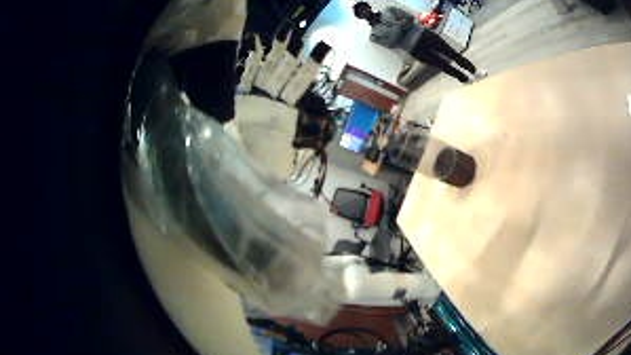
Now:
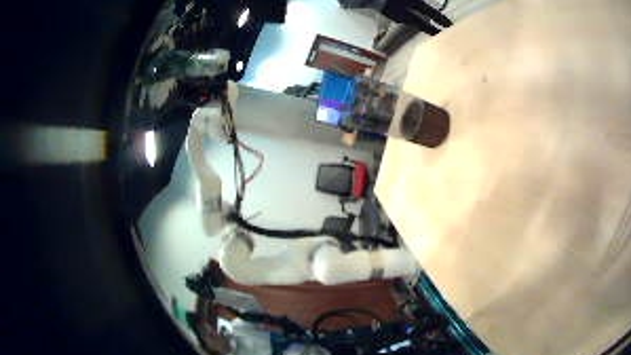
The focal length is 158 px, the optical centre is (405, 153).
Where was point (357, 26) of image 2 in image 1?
[383, 60]
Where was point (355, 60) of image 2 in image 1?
[379, 92]
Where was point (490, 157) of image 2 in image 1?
[509, 199]
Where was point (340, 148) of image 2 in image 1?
[360, 176]
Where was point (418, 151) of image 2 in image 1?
[446, 189]
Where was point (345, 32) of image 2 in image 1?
[371, 65]
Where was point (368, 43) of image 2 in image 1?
[392, 77]
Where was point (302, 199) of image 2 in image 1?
[316, 219]
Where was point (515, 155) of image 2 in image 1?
[529, 198]
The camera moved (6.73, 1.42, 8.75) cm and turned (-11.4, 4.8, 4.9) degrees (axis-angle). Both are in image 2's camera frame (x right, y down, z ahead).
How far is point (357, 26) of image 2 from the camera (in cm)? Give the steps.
In image 1: (383, 60)
Lens distortion: too large to triangulate
Estimated depth ≈ 327.8 cm
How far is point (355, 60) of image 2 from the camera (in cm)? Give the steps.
In image 1: (379, 92)
Lens distortion: too large to triangulate
Estimated depth ≈ 358.4 cm
